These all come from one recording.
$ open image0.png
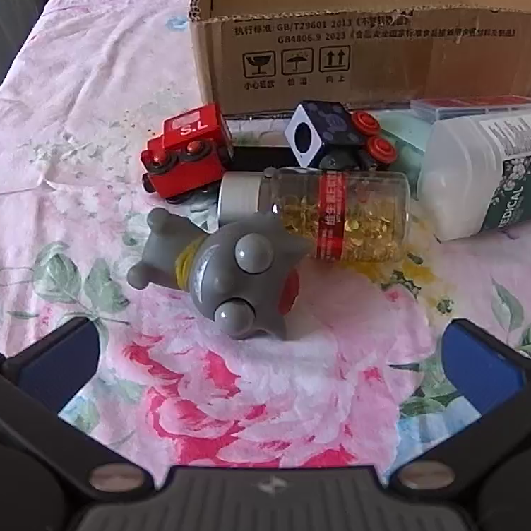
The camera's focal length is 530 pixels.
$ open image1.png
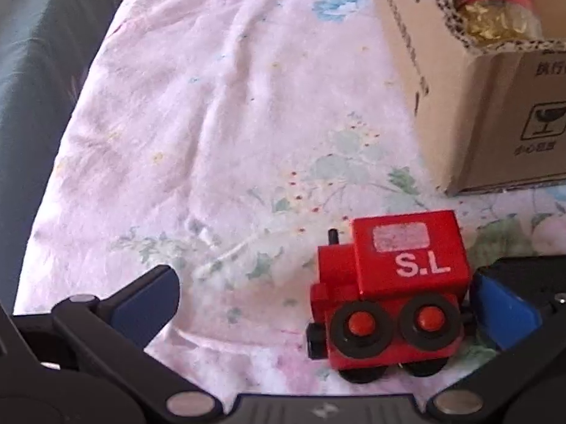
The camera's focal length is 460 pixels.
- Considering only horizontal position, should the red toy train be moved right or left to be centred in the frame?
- left
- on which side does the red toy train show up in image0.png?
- left
